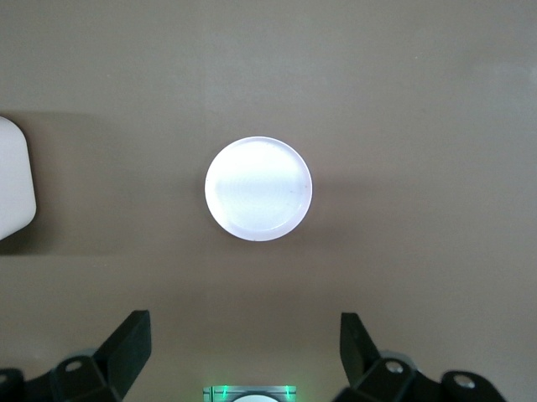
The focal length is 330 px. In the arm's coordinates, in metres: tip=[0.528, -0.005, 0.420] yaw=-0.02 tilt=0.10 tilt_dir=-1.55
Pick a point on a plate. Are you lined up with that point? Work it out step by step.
Plate: pixel (258, 180)
Spot straight below the gripper: (261, 185)
Error right in the picture ≈ -0.006 m
Error up in the picture ≈ 0.009 m
Picture right, in the arm's axes = (cos(yaw), sin(yaw)) = (cos(-0.02), sin(-0.02)) = (1.000, -0.020)
Picture up, in the arm's axes = (-sin(yaw), cos(yaw)) = (0.020, 1.000)
Move = error right · picture right + error up · picture up = -0.006 · (1.000, -0.020) + 0.009 · (0.020, 1.000) = (-0.006, 0.009) m
New position = tip + move = (0.528, -0.005) + (-0.006, 0.009) = (0.522, 0.004) m
Length of the move = √((-0.006)² + 0.009²) = 0.011 m
Lined up (within 0.02 m)? 0.011 < 0.02, so yes
